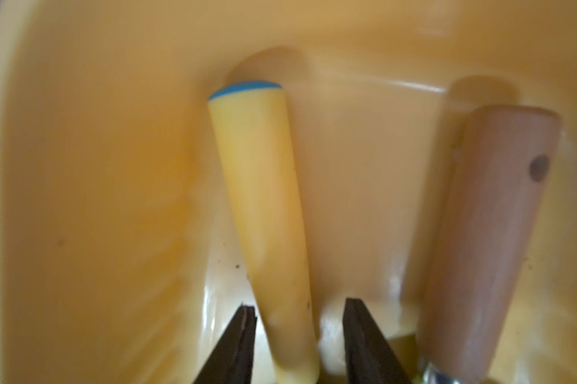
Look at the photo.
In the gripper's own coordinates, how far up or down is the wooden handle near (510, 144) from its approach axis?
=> Move the gripper 6.0 centimetres up.
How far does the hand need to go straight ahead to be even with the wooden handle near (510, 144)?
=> Around 1.2 centimetres to go.
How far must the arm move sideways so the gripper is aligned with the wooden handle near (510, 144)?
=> 6.0 centimetres right, roughly.
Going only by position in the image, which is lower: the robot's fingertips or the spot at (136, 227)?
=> In the image, the robot's fingertips appear lower than the spot at (136, 227).
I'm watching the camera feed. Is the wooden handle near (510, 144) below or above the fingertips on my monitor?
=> The wooden handle near (510, 144) appears above the fingertips in the image.
